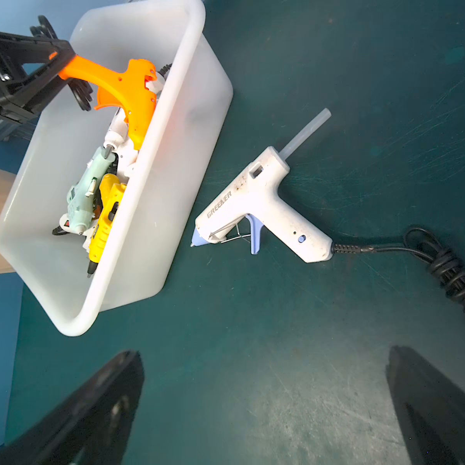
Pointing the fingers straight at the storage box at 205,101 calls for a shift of 7.7 centimeters to the left and 6.4 centimeters up.
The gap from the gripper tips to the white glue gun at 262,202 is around 23.0 centimeters.
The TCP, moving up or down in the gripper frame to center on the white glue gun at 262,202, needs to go 3.4 centimeters down.
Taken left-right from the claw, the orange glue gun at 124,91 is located 17.6 centimeters to the left.
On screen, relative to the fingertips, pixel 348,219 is higher.
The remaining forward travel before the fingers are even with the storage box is 32.3 centimeters.
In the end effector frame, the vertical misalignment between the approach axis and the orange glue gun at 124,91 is 7.6 centimeters up.
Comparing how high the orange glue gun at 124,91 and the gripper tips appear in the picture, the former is higher.
